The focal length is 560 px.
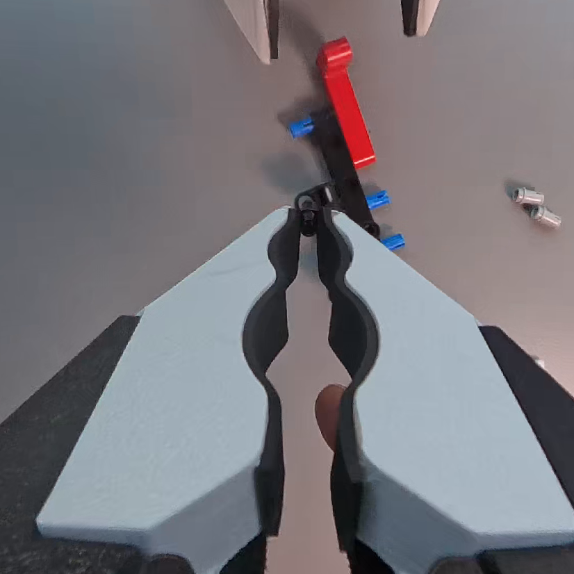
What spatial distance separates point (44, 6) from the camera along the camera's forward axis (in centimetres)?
18.3

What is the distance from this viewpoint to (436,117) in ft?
0.63

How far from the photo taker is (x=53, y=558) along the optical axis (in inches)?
2.51

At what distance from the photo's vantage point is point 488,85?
0.19 metres

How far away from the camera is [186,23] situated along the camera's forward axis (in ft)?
0.61

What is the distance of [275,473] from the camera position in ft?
0.25

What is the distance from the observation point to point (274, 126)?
0.19 metres
